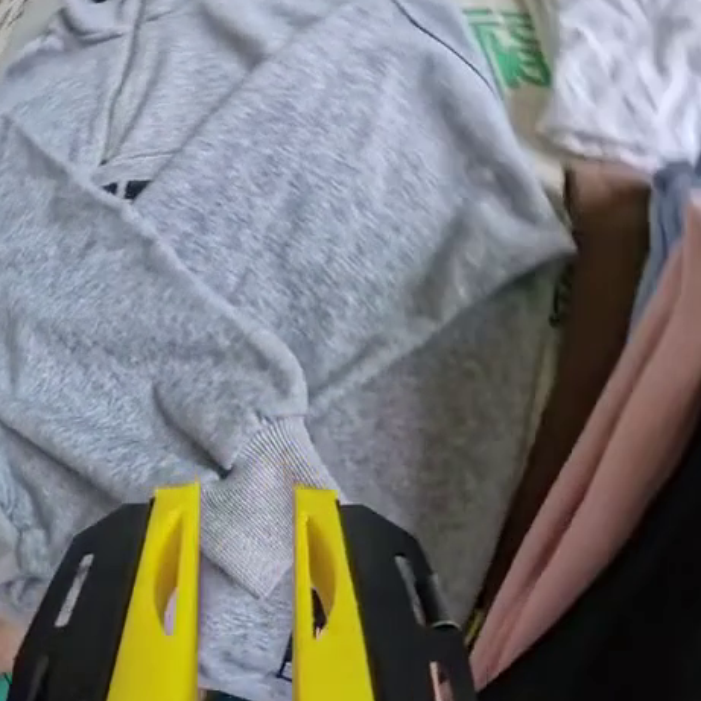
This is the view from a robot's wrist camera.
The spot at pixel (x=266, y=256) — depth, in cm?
24
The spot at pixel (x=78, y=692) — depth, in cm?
4
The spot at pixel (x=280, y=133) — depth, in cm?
25
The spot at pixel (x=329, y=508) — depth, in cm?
10
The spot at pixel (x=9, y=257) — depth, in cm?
26
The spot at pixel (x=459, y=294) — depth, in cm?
21
